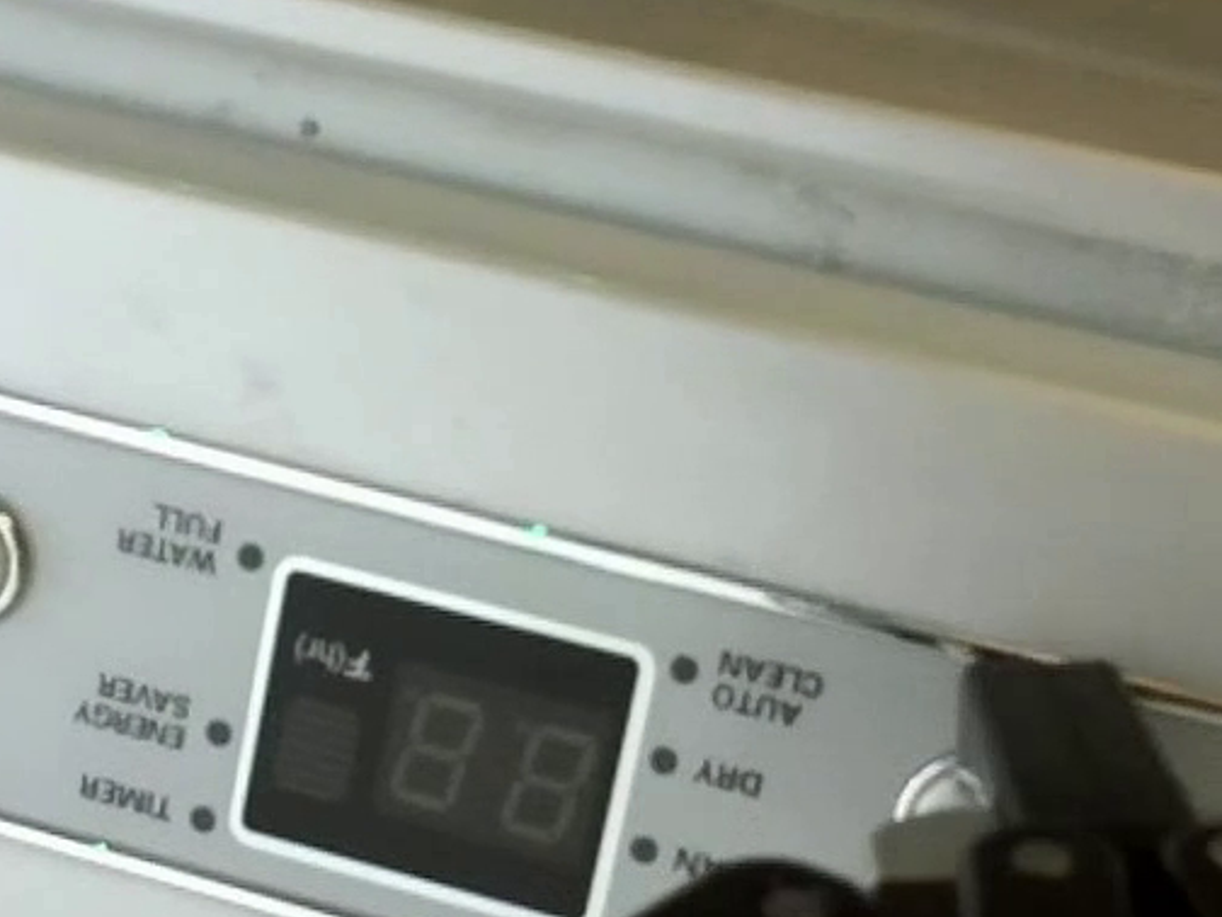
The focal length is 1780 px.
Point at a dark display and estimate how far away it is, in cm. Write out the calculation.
Position in the image: (437, 755)
Opposite edges: (266, 700), (613, 791)
Size in the image = sqrt((613 - 266)^2 + (791 - 700)^2) = 359 px
Actual size ≈ 4.0 cm
Depth = focal length * actual size / size in the image = 1780 * 4.0 / 359 = 19.8 cm
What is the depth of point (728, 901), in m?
0.120
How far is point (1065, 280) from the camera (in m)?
0.190
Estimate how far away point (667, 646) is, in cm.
18.6
